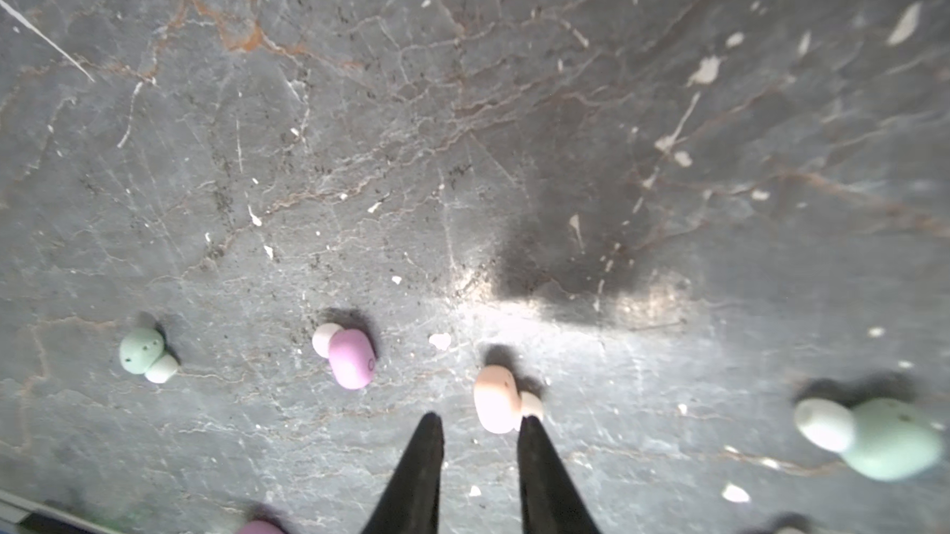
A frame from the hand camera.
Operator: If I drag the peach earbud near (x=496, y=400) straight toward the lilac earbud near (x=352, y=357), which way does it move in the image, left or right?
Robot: left
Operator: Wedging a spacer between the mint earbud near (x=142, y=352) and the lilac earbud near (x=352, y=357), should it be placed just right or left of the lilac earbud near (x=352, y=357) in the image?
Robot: left
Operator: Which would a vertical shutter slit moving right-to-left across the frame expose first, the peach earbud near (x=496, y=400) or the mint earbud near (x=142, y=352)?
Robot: the peach earbud
